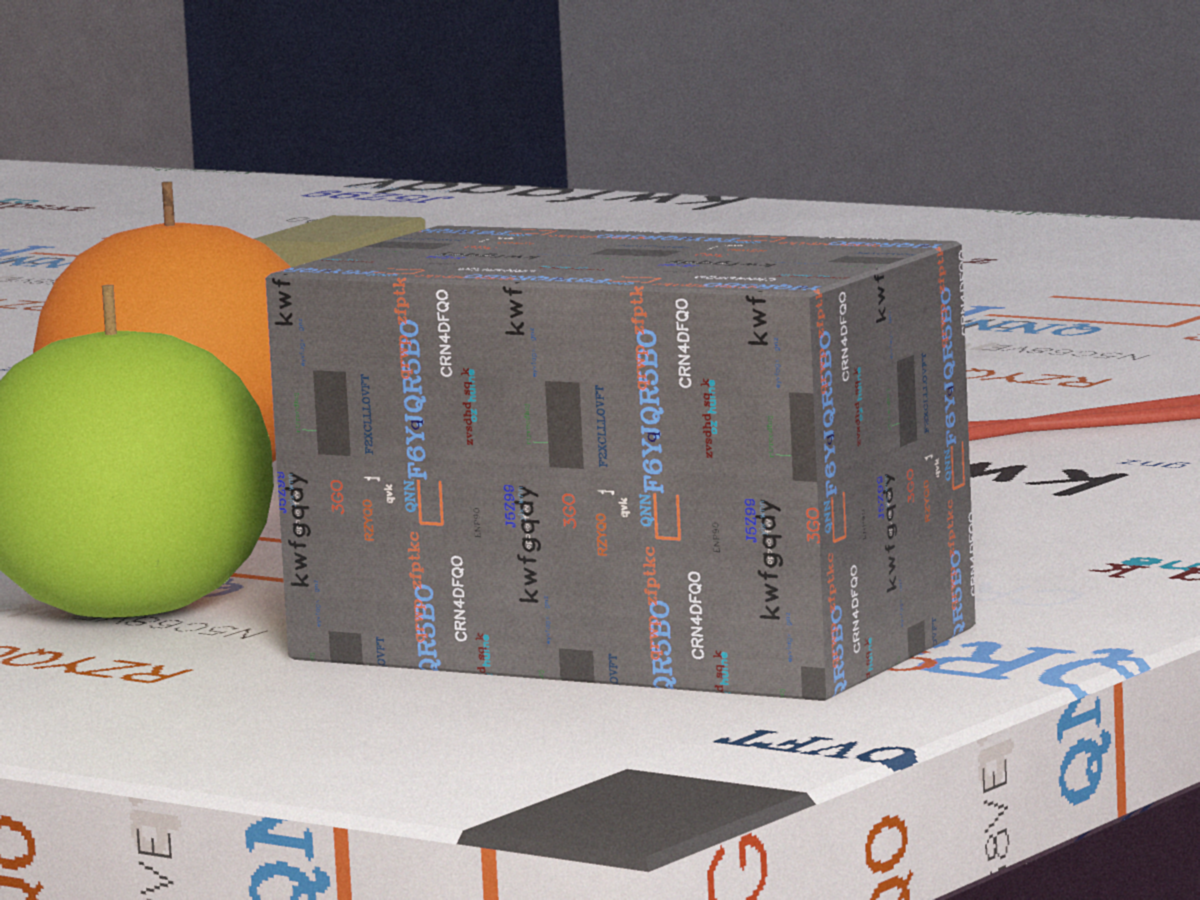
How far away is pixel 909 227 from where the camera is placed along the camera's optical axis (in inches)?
62.72

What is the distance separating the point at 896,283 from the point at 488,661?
10.8 cm

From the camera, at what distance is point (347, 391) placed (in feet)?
3.37

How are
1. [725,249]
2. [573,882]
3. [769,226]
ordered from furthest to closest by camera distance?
[769,226] → [725,249] → [573,882]

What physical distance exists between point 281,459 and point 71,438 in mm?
51

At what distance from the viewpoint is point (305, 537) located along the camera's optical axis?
103.8 centimetres

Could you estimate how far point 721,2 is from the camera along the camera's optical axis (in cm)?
579.2

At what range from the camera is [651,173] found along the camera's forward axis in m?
5.89

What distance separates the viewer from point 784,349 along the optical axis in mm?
978

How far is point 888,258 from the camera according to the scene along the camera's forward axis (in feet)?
3.32

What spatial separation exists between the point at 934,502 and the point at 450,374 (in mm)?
98

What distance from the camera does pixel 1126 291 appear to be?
1.45m

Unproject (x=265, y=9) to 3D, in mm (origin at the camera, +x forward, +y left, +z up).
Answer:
(4002, 254, 335)

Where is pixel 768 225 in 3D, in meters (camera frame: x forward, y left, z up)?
(1.612, -0.052, 0.069)

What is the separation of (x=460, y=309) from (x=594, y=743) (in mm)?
96

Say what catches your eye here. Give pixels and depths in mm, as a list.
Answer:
- box [625, 456]: 999 mm

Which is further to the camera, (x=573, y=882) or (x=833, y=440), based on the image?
(x=833, y=440)

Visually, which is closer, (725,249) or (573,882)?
(573,882)
